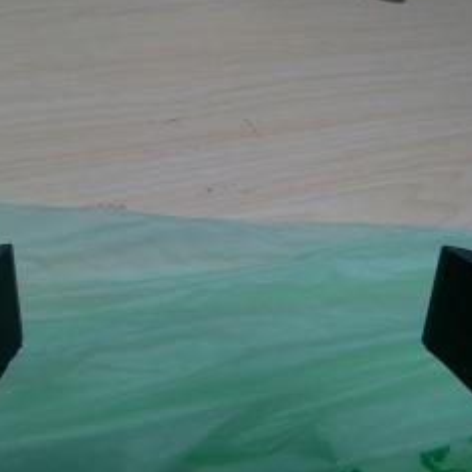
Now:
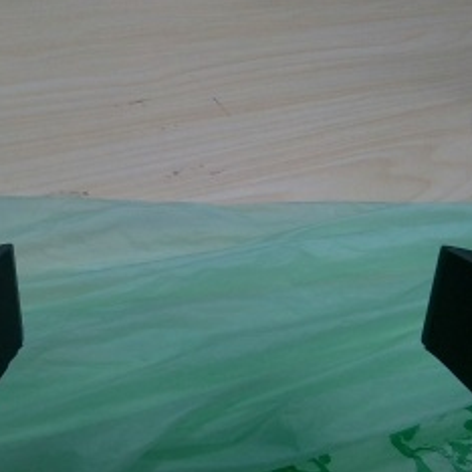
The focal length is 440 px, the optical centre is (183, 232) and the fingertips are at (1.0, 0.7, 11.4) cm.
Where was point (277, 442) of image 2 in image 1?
[312, 454]
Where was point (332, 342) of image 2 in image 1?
[365, 359]
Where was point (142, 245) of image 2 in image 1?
[177, 258]
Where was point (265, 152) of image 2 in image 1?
[295, 173]
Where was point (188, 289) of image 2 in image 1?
[224, 303]
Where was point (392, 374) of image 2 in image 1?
[424, 394]
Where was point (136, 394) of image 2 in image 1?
[177, 400]
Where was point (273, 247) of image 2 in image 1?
[305, 265]
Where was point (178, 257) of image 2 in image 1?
[213, 271]
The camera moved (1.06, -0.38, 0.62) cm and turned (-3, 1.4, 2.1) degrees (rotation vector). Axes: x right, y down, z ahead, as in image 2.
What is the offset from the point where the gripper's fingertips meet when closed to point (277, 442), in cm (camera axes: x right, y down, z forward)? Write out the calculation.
In image 1: (312, 454)
Lens distortion: small
Corrected for the turn = (312, 454) rotated by (3, -1.4, -2.1) degrees = (305, 420)
Shift in x = 305 - 277 = 28 px
Pixels from centre = 305 - 183 = 122 px
Depth = (focal length · move right - pixels from centre · move ahead) / shift = (440 · 1.06 - 122 · 0.62) / 28 = (466.4 - 75.64) / 28 = 390.76 / 28 = 14.0 cm
Right of the camera = (x - centre x) · depth / focal length = (277 - 183) · 14.0 / 440 = 3.0 cm
Down from the camera = (y - centre y) · depth / focal length = (442 - 232) · 14.0 / 440 = 6.7 cm
From the fingertips = (right, down, depth) - fingertips = (3.0, 6.7, 14.0) - (1.0, 0.7, 11.4) = (2.0, 6.0, 2.6) cm
If I closed now, would that point be between the fingertips? no
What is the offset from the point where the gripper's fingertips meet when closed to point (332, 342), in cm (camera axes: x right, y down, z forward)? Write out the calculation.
In image 1: (365, 359)
Lens distortion: small
Corrected for the turn = (365, 359) rotated by (3, -1.4, -2.1) degrees = (354, 327)
Shift in x = 354 - 332 = 22 px
Pixels from centre = 354 - 183 = 171 px
Depth = (focal length · move right - pixels from centre · move ahead) / shift = (440 · 1.06 - 171 · 0.62) / 22 = (466.4 - 106.02) / 22 = 360.38 / 22 = 16.4 cm
Right of the camera = (x - centre x) · depth / focal length = (332 - 183) · 16.4 / 440 = 5.6 cm
Down from the camera = (y - centre y) · depth / focal length = (342 - 232) · 16.4 / 440 = 4.1 cm
From the fingertips = (right, down, depth) - fingertips = (5.6, 4.1, 16.4) - (1.0, 0.7, 11.4) = (4.6, 3.4, 5.0) cm
If I closed now, would that point be between the fingertips? no
